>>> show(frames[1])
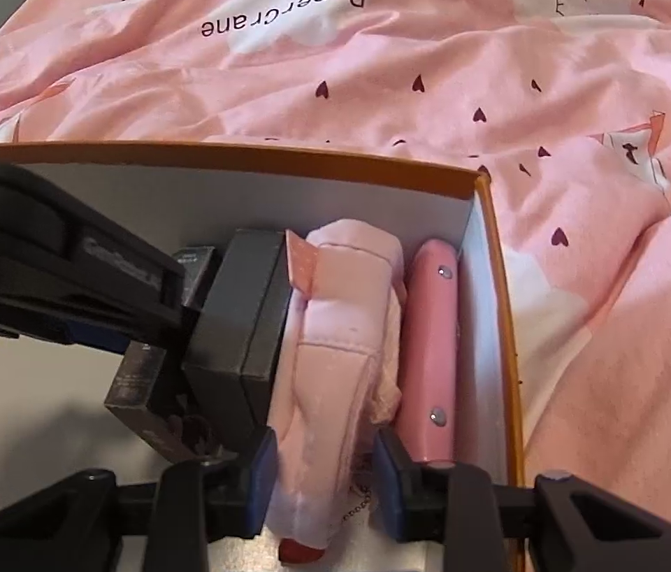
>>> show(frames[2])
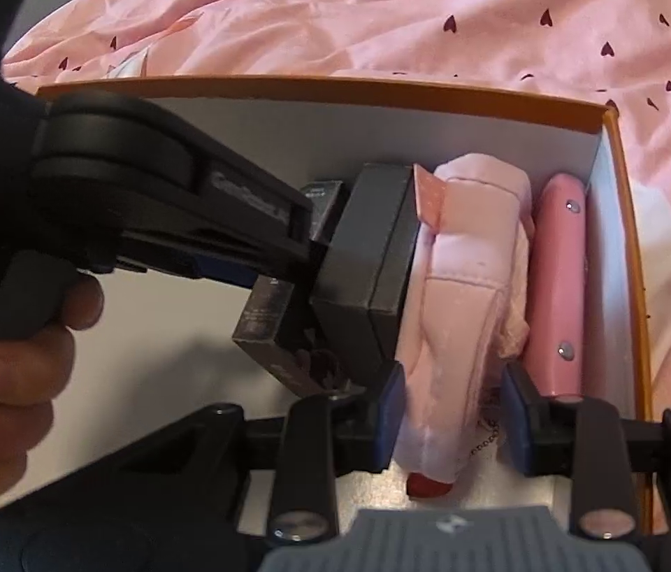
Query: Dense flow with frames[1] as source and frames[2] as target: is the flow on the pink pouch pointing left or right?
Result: right
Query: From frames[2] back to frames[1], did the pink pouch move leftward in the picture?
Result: yes
